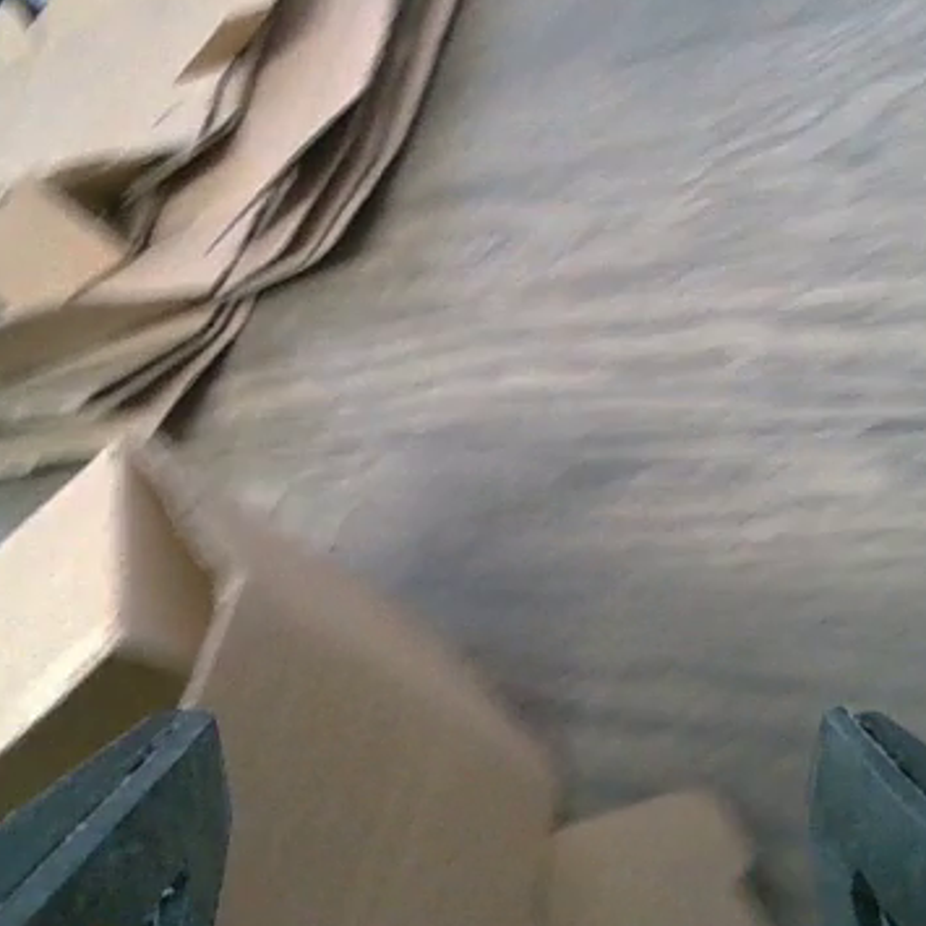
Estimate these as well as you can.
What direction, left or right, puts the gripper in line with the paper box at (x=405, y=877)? Confirmed: left.
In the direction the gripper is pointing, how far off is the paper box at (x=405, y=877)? That'd be 1.6 in.
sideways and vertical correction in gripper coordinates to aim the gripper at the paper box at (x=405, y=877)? It's 0.7 in to the left and 2.4 in down.
